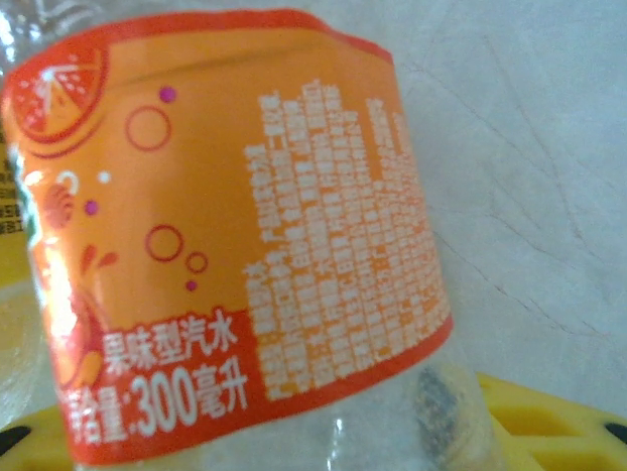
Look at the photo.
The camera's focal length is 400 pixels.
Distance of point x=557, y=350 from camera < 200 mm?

yes

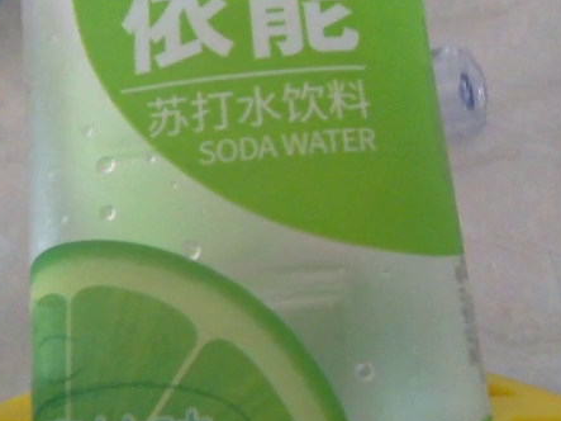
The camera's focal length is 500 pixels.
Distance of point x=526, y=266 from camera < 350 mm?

yes

